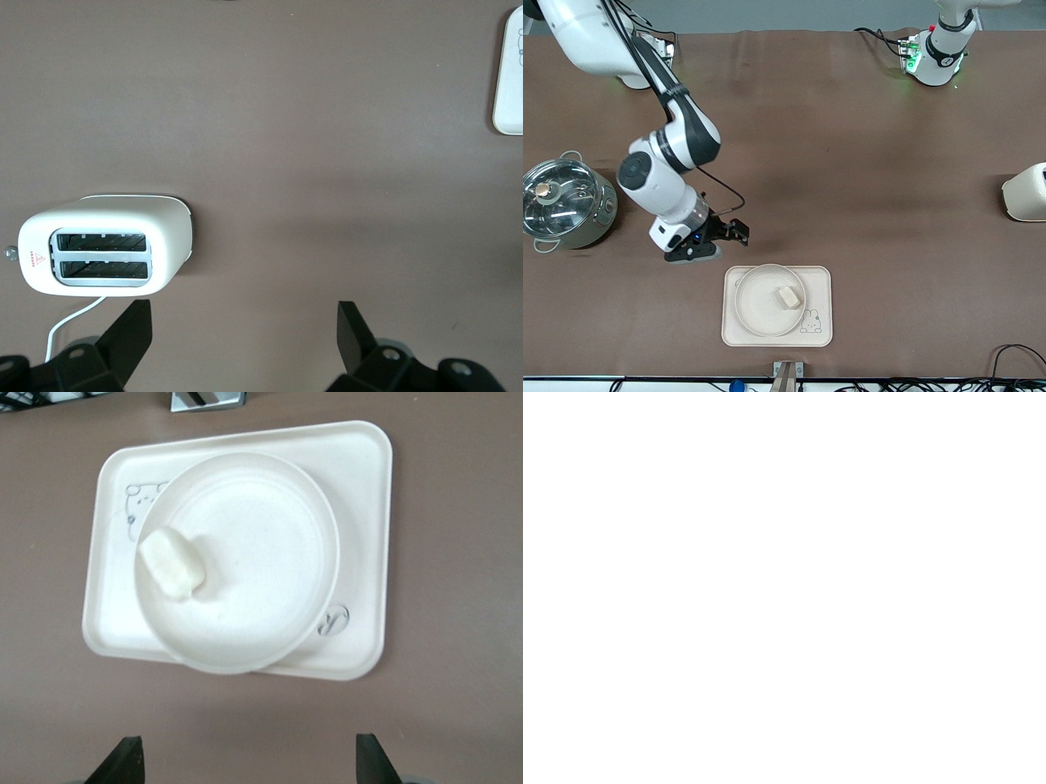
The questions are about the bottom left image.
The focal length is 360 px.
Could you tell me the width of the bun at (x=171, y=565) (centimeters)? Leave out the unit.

4.2

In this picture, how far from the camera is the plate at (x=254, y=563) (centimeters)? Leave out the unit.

32.7

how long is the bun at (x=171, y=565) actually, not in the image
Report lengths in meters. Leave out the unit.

0.062

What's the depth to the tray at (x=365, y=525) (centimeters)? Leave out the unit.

30.0

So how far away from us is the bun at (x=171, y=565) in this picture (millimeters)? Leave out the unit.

305

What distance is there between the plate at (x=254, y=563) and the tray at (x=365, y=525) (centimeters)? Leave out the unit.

10.2

